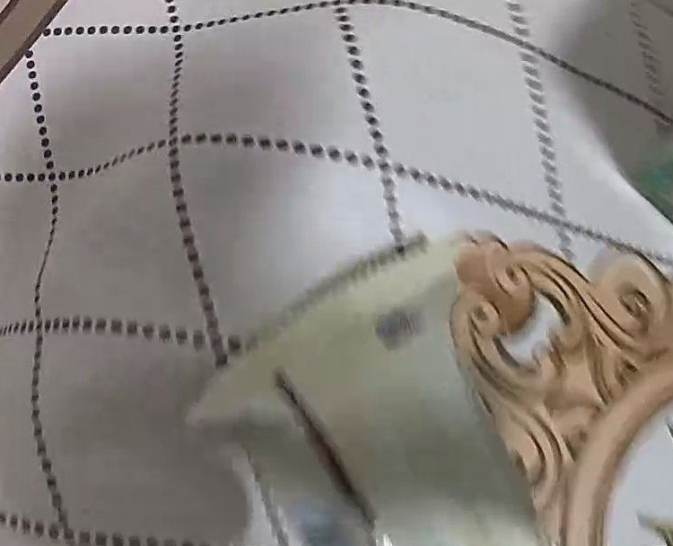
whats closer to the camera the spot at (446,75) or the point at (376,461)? The point at (376,461)
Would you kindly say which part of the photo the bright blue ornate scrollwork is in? The ornate scrollwork is on the right side of the photo, but it is tan-orange rather than bright blue.
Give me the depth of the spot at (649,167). 6.5 inches
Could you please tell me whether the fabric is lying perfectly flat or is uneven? The fabric is uneven, with soft folds that make its pattern lines curve.
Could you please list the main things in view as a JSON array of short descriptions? ["white and grey fabric with a dark dotted grid", "blurry pale yellow-green item", "tan-orange ornate scrollwork with a curved rim", "green object at the right edge", "brown object at the top left corner"]
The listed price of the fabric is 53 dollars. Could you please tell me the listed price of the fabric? 53 dollars
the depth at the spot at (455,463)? 5.5 inches
